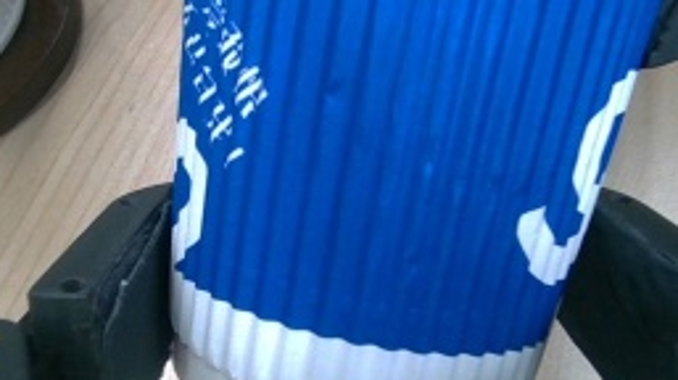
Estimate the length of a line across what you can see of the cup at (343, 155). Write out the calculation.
Physical size ≈ 5.1 cm
Endpoints: (178, 146), (605, 170)
Size in the image = √((605 − 178)² + (170 − 146)²) = 428 px
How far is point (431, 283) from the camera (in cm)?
6.3
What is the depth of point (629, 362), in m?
0.080
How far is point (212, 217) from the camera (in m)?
0.067
